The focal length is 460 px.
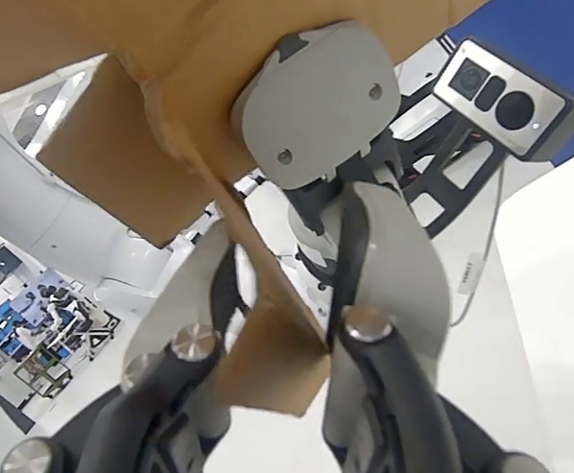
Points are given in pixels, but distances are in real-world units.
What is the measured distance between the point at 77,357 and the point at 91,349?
16.2 centimetres

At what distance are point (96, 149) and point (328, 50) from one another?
7.7 centimetres

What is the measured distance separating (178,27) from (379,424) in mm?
99

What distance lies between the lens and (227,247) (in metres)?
0.119

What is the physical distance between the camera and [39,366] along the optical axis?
14.874 ft

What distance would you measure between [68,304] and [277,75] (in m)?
5.274

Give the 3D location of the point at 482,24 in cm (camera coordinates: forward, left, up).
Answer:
(124.1, -54.2, 57.4)

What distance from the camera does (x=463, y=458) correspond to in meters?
0.075

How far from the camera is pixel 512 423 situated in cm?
126.9

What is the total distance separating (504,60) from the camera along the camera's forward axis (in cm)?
22.5

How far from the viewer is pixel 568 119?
0.211 metres

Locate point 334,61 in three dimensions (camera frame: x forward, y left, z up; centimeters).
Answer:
(14.5, -1.7, 5.6)

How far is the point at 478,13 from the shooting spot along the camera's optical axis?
122.8 cm

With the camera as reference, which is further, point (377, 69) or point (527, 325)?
point (527, 325)

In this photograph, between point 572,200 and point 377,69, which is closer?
point 377,69

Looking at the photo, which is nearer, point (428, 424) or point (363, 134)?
point (428, 424)

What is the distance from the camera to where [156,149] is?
5.28 inches

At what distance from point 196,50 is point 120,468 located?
100 millimetres

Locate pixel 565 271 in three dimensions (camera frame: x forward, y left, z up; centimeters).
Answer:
(46.4, -28.1, -3.4)

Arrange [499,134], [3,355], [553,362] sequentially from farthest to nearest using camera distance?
[3,355] → [553,362] → [499,134]

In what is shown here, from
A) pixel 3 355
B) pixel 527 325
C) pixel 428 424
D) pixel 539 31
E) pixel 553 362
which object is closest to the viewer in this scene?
pixel 428 424

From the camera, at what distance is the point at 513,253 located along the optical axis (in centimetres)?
54.5

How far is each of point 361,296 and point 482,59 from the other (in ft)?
0.626
